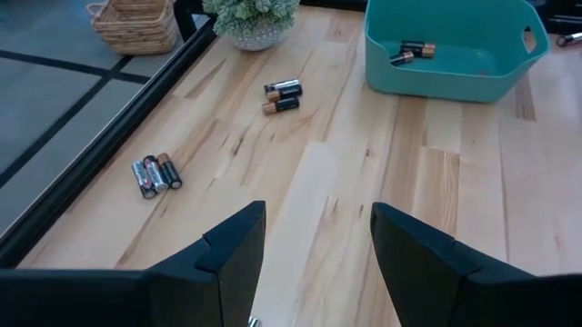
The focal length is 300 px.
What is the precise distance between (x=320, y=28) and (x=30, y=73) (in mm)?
2254

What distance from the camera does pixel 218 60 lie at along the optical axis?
471 mm

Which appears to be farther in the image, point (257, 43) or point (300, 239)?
point (257, 43)

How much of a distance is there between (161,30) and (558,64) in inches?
75.82

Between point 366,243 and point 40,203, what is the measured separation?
343 millimetres

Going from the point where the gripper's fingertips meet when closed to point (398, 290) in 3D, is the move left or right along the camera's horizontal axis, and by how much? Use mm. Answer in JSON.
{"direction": "right", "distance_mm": 20}

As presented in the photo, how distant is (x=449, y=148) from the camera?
345 mm

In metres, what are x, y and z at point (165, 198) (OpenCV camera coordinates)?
(-0.142, 0.036, 0.326)

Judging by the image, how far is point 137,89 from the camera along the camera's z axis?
1.731 m

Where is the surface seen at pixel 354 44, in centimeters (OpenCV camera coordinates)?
(9.8, -19.7, 47.7)

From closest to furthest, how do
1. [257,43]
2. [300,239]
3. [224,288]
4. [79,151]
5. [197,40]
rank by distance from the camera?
[224,288], [300,239], [257,43], [197,40], [79,151]

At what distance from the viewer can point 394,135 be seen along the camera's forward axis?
1.184 ft

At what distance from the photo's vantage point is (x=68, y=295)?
0.035 metres

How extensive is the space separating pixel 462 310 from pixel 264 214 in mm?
62

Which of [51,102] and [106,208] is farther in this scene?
[51,102]

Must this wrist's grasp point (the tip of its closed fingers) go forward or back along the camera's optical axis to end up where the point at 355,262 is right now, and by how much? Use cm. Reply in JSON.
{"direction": "forward", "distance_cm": 16.5}

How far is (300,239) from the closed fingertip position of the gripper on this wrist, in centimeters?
18.8

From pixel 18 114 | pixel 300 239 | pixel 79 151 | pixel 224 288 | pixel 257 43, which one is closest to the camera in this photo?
pixel 224 288

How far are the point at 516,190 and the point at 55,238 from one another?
1.597 ft

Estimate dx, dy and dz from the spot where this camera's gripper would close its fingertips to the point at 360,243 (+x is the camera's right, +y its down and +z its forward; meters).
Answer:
(0.054, 0.056, 0.175)

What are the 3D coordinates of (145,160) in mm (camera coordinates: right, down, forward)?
(-174, -7, 343)

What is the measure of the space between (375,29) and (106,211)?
0.434 meters

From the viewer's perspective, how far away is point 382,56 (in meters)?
0.354

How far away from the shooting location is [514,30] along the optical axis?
38.9 cm

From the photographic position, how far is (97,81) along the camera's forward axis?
70.82 inches

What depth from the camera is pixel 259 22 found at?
0.413 meters
